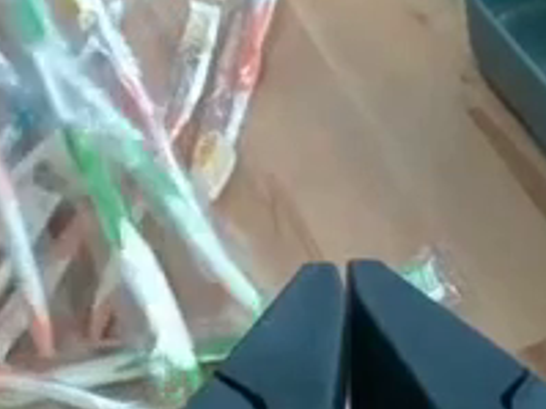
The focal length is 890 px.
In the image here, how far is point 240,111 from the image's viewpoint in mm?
407

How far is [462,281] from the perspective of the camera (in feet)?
1.149

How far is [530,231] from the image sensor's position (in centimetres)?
36.1

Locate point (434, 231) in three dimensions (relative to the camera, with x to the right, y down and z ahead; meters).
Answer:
(0.066, 0.011, 0.365)

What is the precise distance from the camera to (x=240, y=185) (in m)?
0.388

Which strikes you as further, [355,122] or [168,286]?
[355,122]

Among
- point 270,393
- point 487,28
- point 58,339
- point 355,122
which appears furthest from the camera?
point 355,122

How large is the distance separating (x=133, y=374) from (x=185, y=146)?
109 millimetres

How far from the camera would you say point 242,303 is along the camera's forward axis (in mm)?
342

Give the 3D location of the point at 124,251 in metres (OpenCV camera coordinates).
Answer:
(-0.056, 0.017, 0.341)

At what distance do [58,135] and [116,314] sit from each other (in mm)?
83

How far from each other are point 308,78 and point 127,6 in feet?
0.366

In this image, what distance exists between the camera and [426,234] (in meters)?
0.364

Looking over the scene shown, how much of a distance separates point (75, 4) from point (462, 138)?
21.1 centimetres

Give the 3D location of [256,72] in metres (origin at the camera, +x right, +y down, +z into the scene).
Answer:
(-0.008, -0.063, 0.422)

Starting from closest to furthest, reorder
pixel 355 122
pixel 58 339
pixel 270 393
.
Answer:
1. pixel 270 393
2. pixel 58 339
3. pixel 355 122

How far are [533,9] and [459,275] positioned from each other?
0.153 m

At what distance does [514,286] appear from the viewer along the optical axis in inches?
13.68

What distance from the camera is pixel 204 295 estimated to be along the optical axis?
1.139 ft

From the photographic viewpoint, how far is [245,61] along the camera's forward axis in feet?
1.394

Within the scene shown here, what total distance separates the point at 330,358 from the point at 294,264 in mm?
283

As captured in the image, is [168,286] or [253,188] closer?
[168,286]

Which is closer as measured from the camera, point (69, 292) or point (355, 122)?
point (69, 292)
